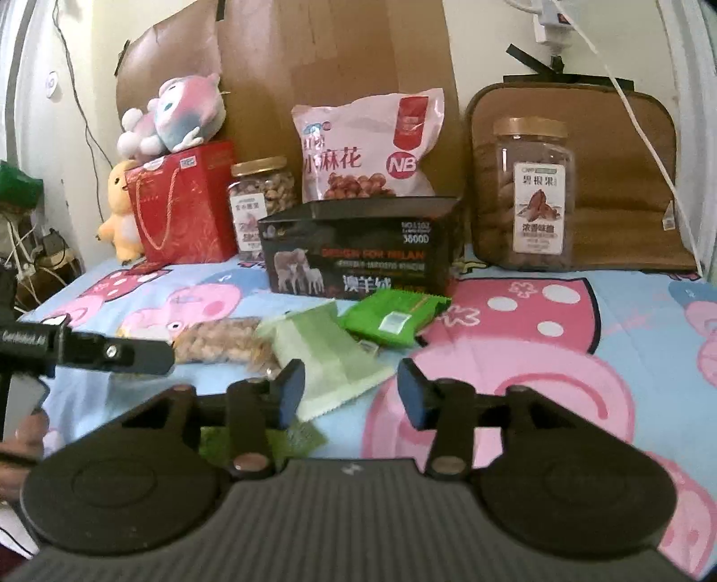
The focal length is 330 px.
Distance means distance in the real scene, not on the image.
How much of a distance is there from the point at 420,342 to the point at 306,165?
347mm

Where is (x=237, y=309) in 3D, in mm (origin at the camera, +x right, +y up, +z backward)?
(-121, -23, -343)

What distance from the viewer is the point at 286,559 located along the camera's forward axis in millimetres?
34

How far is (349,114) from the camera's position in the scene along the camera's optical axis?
1.462 ft

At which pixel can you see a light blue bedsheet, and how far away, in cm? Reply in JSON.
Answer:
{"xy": [627, 322], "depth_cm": 21.6}

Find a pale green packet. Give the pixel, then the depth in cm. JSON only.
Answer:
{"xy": [331, 357], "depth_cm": 21.5}

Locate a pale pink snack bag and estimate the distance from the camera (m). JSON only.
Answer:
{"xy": [367, 147], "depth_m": 0.436}

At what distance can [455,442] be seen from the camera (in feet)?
0.205

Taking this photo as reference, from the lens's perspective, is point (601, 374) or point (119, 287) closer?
point (601, 374)

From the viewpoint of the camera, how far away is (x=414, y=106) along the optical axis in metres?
0.427

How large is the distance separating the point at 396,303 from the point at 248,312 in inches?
6.20

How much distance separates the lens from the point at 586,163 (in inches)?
14.83

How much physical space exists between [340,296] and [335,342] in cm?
10.7

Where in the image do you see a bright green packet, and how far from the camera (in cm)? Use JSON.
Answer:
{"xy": [395, 315], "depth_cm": 24.8}

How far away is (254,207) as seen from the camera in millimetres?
462

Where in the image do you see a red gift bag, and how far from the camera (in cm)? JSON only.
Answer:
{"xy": [183, 206], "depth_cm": 48.8}

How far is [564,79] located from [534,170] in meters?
0.229

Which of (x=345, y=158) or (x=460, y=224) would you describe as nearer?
(x=460, y=224)

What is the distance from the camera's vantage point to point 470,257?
1.346 ft

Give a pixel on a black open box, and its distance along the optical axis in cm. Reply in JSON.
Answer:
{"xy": [359, 255], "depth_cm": 30.5}

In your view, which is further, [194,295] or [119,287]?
[119,287]

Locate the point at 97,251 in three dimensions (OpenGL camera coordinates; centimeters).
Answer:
(-69.5, 10.1, -72.1)

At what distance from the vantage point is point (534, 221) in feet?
1.020
